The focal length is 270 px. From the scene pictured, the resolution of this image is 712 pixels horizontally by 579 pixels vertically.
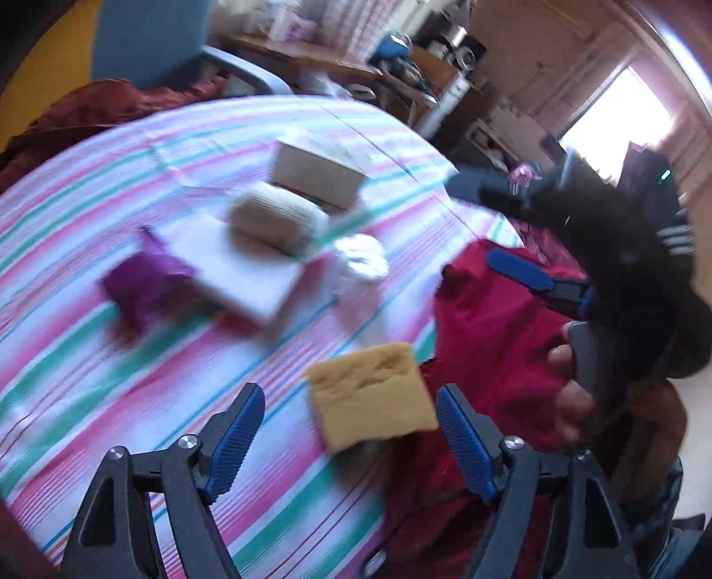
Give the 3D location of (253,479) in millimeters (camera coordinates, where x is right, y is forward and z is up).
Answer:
(-57, 133, -100)

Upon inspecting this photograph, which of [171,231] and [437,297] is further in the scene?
[437,297]

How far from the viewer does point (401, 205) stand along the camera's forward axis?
0.337 meters

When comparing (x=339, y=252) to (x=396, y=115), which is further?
(x=396, y=115)

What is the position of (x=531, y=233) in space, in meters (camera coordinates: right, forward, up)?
(0.638, 0.782, 0.273)

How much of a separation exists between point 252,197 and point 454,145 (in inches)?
106.87

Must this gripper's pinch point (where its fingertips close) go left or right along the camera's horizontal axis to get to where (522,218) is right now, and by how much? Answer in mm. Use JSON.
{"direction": "right", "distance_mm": 76}

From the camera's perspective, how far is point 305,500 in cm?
13.9

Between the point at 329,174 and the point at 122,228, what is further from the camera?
the point at 329,174

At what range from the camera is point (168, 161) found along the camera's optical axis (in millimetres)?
217

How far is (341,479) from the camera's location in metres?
0.154

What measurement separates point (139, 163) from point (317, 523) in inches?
14.40

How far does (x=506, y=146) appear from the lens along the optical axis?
1.955 m

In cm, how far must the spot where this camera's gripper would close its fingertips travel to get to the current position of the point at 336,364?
3.7

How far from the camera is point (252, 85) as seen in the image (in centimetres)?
45.4

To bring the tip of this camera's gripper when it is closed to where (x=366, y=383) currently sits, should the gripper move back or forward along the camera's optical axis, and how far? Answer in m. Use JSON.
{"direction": "forward", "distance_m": 0.028}

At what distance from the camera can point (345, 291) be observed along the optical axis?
20.4cm

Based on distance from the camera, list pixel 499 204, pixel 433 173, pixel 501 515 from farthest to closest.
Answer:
pixel 433 173 > pixel 499 204 > pixel 501 515

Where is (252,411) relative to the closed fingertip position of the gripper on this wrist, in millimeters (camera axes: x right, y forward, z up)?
(-38, -33, -4)

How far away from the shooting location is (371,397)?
15.3 cm

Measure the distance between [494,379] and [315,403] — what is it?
0.529 feet

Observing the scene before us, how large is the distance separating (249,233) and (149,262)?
0.079 metres

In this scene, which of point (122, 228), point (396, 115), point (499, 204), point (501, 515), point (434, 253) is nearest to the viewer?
point (501, 515)

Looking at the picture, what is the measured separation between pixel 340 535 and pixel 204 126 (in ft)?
1.488

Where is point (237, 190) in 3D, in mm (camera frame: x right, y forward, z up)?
(-112, 237, 120)

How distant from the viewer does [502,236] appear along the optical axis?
45.1 centimetres

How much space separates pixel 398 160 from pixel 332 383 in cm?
40.5
